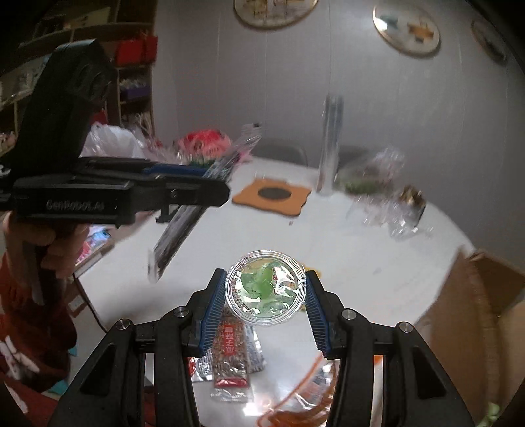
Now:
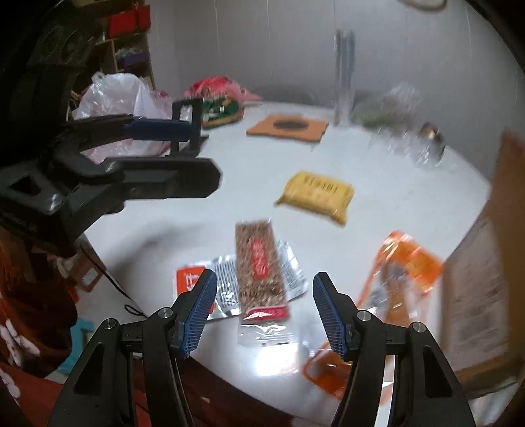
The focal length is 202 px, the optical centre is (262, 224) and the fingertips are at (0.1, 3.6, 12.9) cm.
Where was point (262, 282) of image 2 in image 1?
[230, 358]
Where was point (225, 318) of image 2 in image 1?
[201, 381]
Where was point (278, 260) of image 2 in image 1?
[244, 341]
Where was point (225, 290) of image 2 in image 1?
[202, 360]
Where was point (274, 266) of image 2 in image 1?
[241, 346]
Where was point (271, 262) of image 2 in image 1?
[239, 343]
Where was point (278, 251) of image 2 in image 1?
[245, 333]
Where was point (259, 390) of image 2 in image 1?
out of view
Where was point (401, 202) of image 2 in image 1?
[370, 279]
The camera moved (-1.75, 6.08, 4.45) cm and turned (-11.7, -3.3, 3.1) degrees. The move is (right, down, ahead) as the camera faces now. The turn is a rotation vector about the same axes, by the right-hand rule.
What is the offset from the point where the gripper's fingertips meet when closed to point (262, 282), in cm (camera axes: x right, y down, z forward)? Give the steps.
In image 1: (230, 358)
Lens distortion: too large to triangulate
Depth by eye ≈ 17.5 cm
Right of the camera ≈ 0.0 cm
Down from the camera ≈ 5.2 cm
Offset = (right, down, depth) - fingertips = (0.0, 5.2, 17.5) - (0.1, 3.6, 12.9) = (-0.1, 1.6, 4.6) cm
Would closing now pinch that exact spot? no
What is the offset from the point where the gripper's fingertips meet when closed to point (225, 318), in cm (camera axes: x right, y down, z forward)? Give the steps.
In image 1: (201, 381)
Lens distortion: too large to triangulate
Depth by eye ≈ 16.6 cm
Right of the camera ≈ -3.4 cm
Down from the camera ≈ 8.5 cm
Offset = (right, down, depth) - fingertips = (-3.4, 8.5, 16.6) - (0.1, 3.6, 12.9) = (-3.5, 4.9, 3.7) cm
Would closing now pinch that exact spot? no
